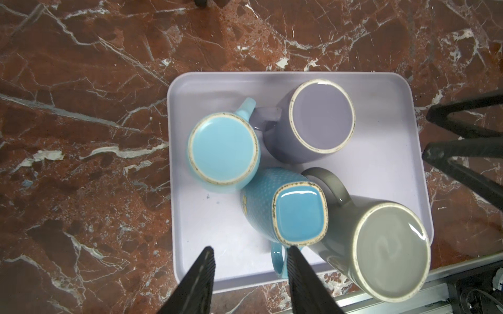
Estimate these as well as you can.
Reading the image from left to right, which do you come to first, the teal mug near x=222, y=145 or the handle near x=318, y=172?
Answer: the teal mug
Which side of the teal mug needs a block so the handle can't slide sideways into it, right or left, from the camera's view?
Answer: right
